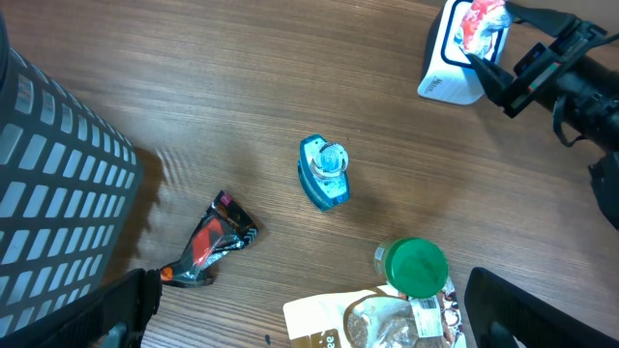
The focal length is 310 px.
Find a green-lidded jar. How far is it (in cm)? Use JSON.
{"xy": [411, 265], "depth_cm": 35.0}
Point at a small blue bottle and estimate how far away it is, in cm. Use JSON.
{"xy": [323, 160], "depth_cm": 27.1}
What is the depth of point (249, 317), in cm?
41.2
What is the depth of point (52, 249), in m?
0.279
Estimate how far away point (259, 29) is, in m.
0.484
